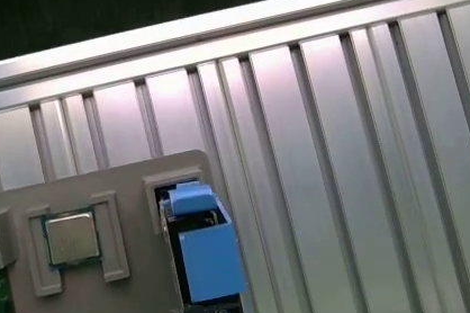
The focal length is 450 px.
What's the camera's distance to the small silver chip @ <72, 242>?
The small silver chip @ <72, 242> sits about 29.8 cm away.

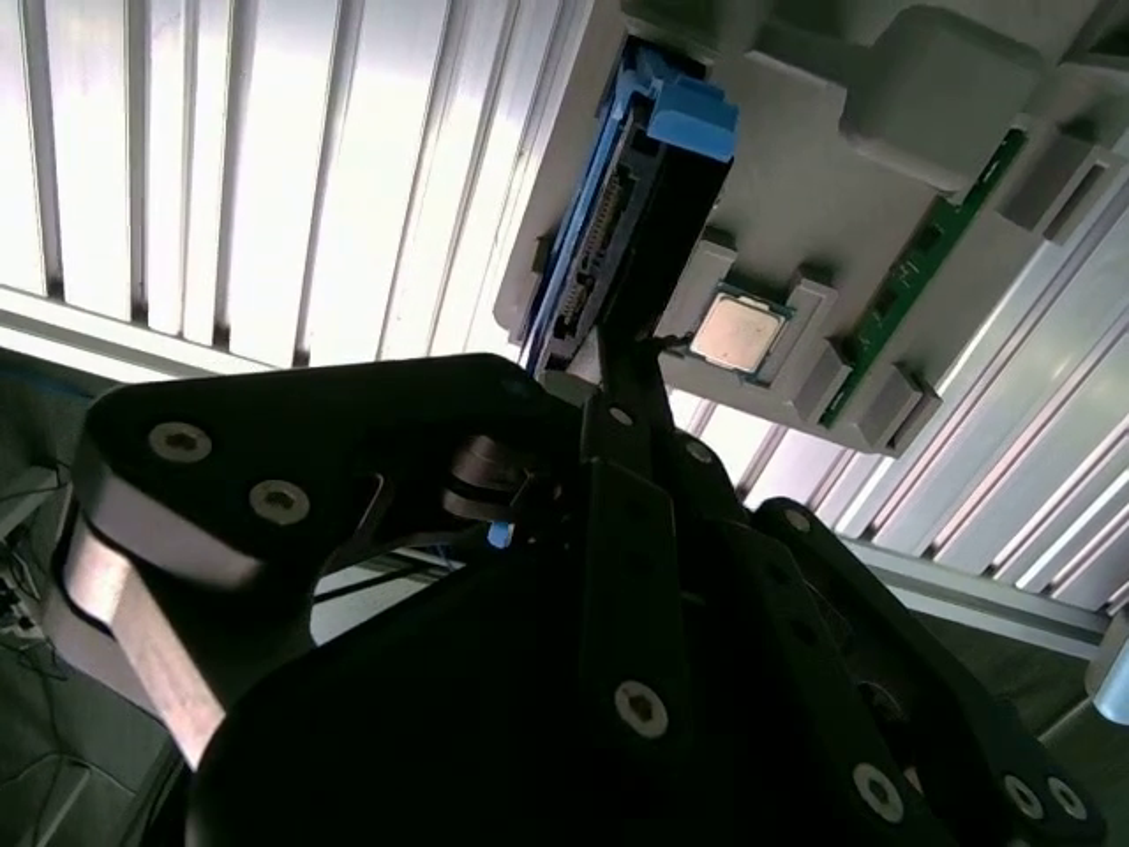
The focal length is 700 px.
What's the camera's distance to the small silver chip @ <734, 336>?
The small silver chip @ <734, 336> sits about 30.4 cm away.

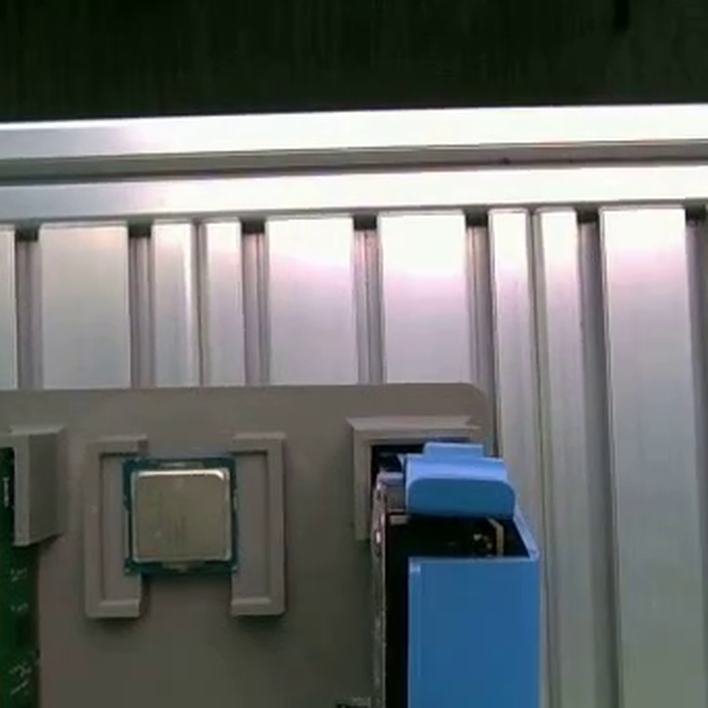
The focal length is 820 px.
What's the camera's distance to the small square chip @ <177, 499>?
The small square chip @ <177, 499> sits about 26.3 cm away.

